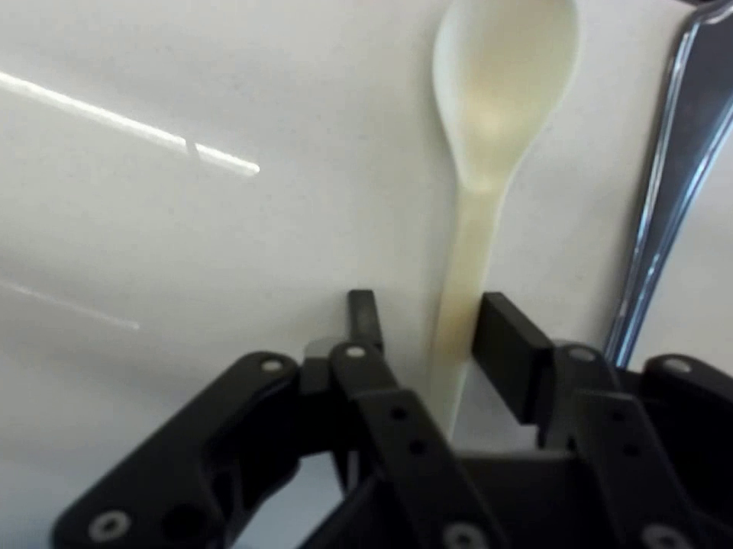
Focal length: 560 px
> Depth of the spot at pixel (497, 94) minus depth of the spot at pixel (233, 371)?
1) 38 millimetres
2) 19 millimetres
1
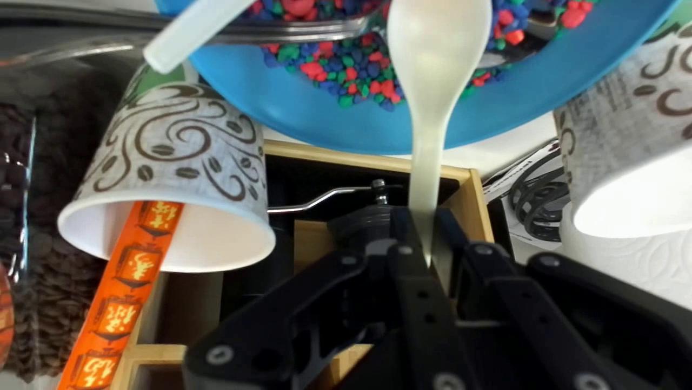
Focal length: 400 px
> Depth of the orange stick at (130, 270) minus depth of the spot at pixel (468, 71)?
1) 36 millimetres
2) 55 millimetres
3) 86 millimetres
2
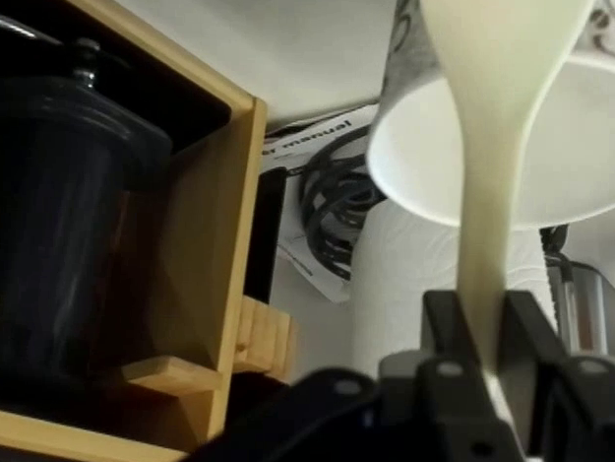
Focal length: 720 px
> Depth of the spot at pixel (594, 164) minus depth of the spoon at (500, 80)?
1) 342 millimetres
2) 73 millimetres
3) 158 millimetres
2
